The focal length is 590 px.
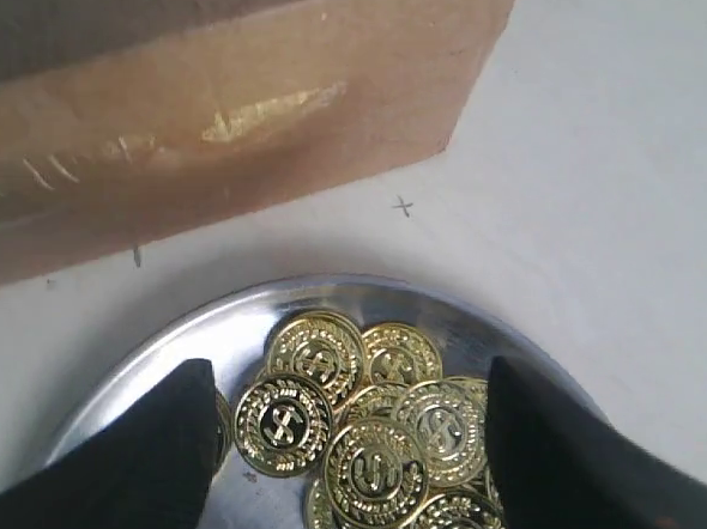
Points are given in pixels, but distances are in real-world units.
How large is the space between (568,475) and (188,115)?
13.5 centimetres

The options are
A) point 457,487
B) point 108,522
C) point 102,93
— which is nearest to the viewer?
point 108,522

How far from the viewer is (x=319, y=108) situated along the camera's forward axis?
0.188 metres

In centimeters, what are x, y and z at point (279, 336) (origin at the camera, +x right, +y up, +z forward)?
(-2.6, -2.5, 20.9)

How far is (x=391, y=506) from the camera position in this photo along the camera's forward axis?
7.60 inches

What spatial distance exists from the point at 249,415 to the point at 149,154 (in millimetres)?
91

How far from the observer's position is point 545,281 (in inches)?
10.01

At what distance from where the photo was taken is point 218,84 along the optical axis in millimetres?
161

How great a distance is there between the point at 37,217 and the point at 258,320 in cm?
7.9

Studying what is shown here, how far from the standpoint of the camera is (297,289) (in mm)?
209

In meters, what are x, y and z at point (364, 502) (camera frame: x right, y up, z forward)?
(0.004, -0.076, 0.194)

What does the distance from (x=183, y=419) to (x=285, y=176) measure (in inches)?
5.53

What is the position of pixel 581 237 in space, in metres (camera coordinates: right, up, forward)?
(0.101, 0.012, 0.264)

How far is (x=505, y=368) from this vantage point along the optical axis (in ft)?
0.365

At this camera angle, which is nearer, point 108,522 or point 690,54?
point 108,522

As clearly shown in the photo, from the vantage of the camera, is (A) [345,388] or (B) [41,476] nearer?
(B) [41,476]

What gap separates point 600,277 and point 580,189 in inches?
1.66

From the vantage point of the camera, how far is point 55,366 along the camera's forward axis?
0.219 m

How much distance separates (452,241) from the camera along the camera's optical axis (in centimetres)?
25.8

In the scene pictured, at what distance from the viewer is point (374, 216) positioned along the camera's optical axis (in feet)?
0.844

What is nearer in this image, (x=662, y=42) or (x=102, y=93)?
(x=102, y=93)

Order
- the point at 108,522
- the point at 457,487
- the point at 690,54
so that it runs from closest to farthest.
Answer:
the point at 108,522, the point at 457,487, the point at 690,54

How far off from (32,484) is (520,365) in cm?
8.1
